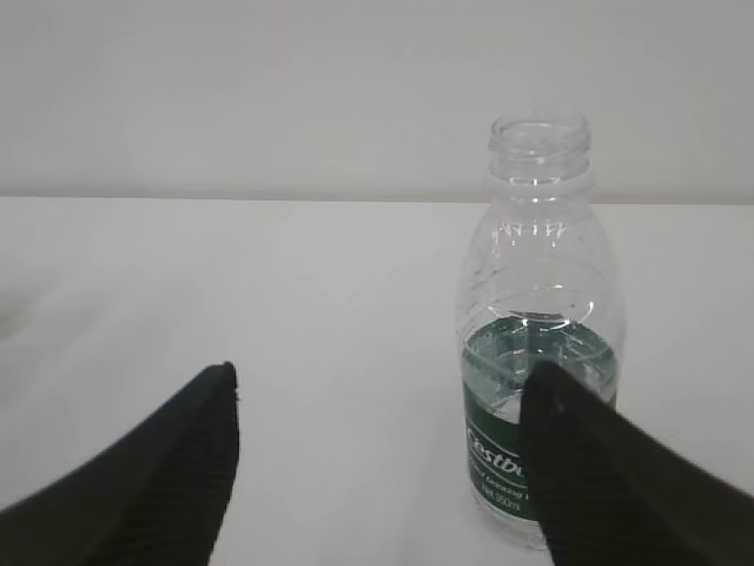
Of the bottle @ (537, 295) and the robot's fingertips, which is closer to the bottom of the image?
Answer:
the robot's fingertips
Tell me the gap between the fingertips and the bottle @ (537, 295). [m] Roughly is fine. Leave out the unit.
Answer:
0.08
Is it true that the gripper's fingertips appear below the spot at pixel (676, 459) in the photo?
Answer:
no
